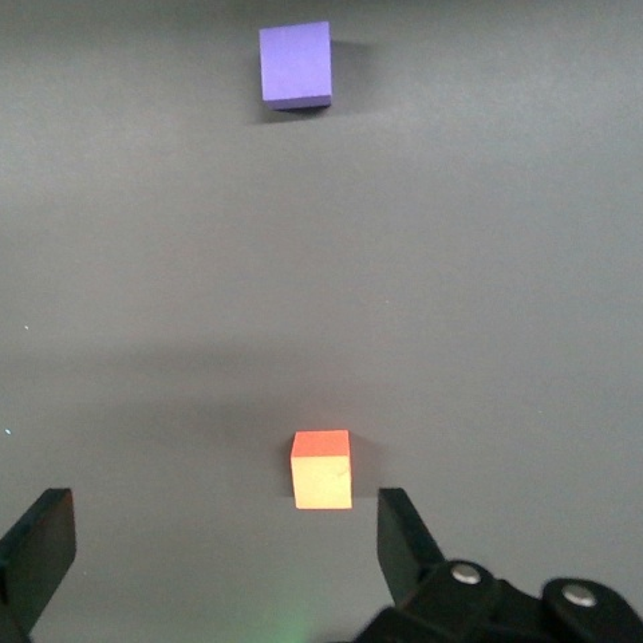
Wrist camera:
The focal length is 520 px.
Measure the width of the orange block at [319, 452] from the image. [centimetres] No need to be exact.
6
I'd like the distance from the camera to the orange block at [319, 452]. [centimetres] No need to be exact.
56
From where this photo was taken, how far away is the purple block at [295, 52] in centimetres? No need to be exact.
45
